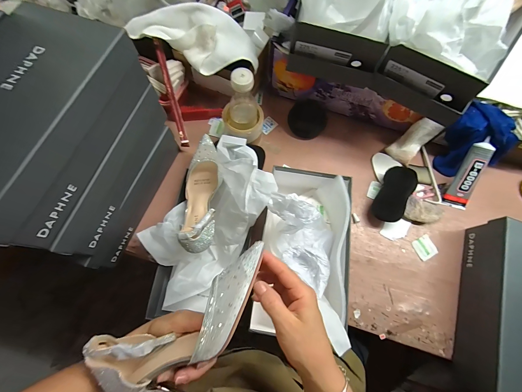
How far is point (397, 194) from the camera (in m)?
0.522
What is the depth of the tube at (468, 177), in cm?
52.8
